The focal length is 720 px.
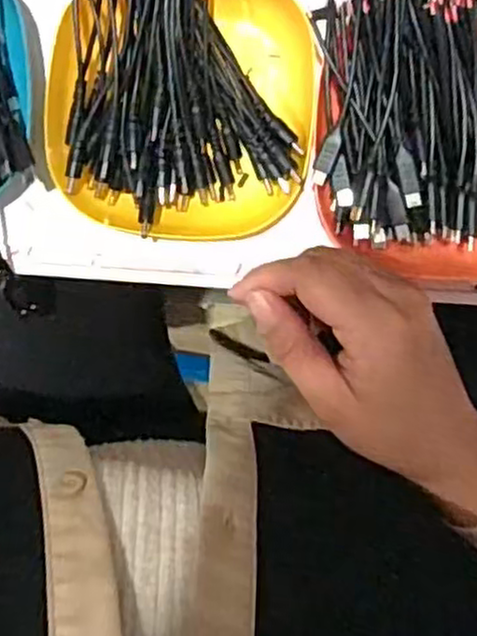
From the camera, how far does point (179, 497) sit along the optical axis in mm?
322

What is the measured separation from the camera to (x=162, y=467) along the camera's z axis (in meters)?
0.345

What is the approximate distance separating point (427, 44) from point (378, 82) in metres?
0.030

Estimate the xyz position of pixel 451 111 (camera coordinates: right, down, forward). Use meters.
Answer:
(0.105, -0.102, 0.343)

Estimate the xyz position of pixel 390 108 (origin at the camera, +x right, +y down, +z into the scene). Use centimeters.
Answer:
(7.5, -10.3, 34.2)

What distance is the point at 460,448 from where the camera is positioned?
34.7cm

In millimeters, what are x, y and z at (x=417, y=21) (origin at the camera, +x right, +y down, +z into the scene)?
(87, -144, 331)

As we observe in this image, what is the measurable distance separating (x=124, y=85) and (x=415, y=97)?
14.9cm

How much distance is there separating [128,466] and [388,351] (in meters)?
0.124

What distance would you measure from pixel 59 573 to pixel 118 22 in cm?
25.5

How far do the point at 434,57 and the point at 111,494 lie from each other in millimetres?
246

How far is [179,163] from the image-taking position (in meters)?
0.370

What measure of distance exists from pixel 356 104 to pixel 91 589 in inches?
9.41

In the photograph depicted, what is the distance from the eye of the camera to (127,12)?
35.2cm

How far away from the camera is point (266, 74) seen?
0.377 metres

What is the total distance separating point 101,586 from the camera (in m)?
0.264

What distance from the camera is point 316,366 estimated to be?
1.095 feet

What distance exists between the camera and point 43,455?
0.325 m
